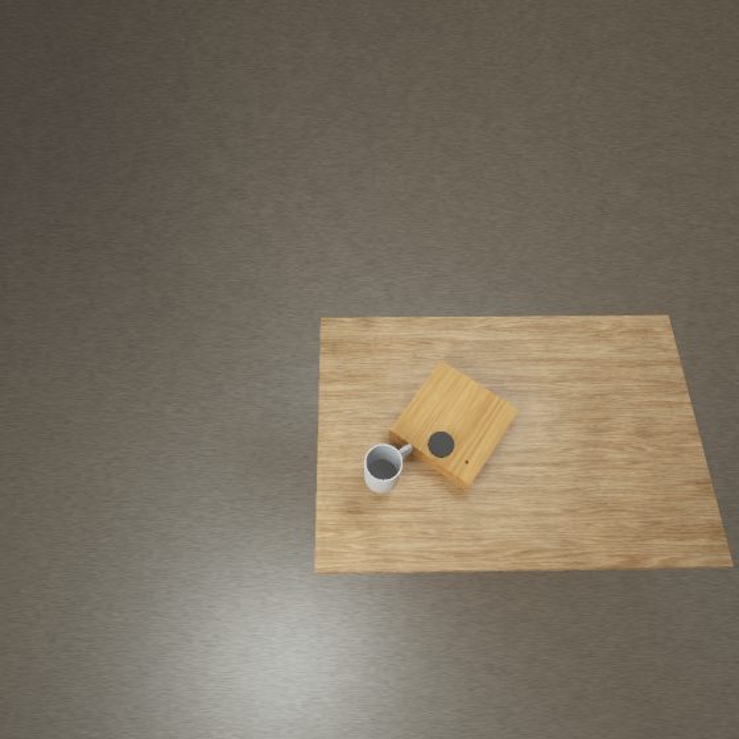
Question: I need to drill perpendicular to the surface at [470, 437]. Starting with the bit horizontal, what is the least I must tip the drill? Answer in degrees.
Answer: 90

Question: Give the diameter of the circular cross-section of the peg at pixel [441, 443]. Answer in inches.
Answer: 2.0

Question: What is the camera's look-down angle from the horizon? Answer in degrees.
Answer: 67

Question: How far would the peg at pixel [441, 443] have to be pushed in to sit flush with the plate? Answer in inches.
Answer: 0.3

